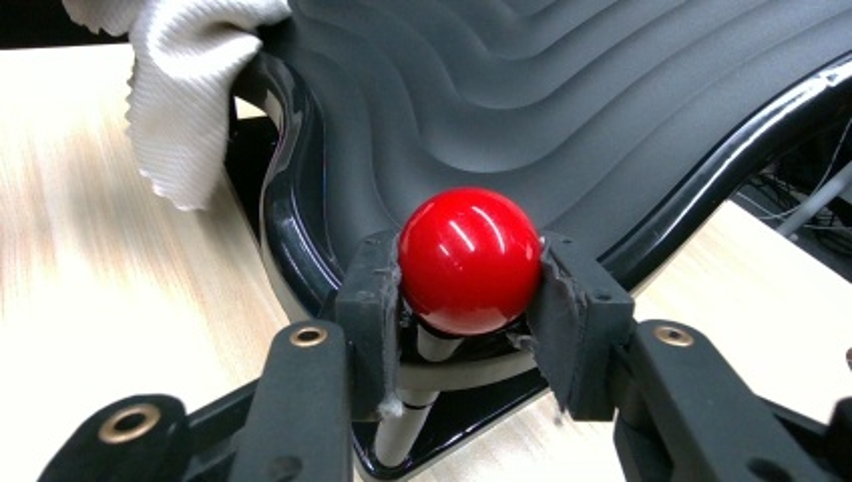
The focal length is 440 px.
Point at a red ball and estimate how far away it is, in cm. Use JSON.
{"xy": [469, 237], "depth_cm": 7.9}
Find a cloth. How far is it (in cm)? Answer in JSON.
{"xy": [195, 45], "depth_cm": 19.5}
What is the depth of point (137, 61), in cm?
18.8
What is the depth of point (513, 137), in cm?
15.6
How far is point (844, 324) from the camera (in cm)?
31.6
